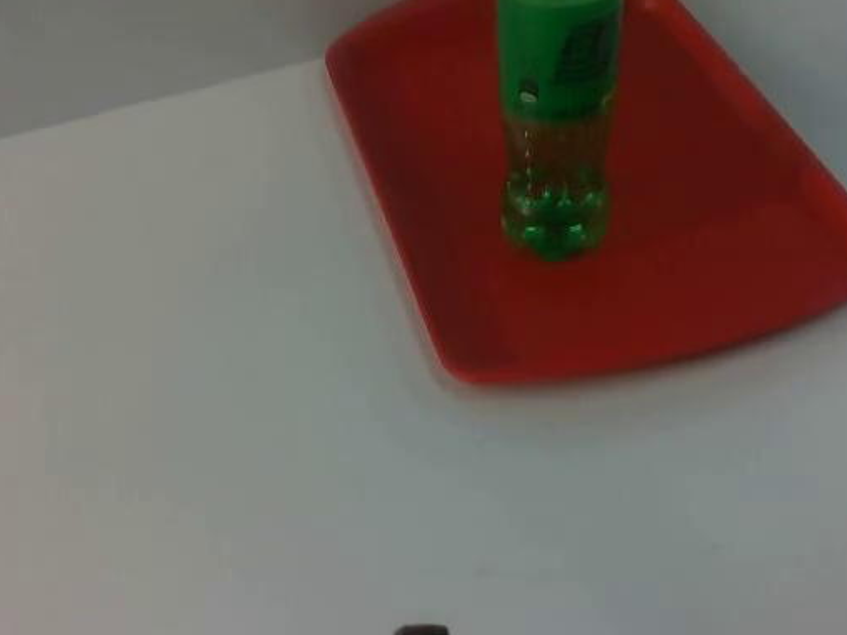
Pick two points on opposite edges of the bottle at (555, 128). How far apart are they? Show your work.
Real size: about 5.4 cm
Edges: (506, 128), (609, 128)
Size in pixels = 609 - 506 = 103 px
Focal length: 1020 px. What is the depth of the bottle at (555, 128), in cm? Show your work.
Depth = focal length * real size / size in pixels = 1020 * 5.4 / 103 = 53.5 cm
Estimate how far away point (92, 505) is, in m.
0.49
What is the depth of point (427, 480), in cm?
49.5
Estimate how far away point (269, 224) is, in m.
0.62
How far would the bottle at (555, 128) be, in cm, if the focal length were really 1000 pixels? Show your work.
Depth = focal length * real size / size in pixels = 1000 * 5.4 / 103 = 52.4 cm
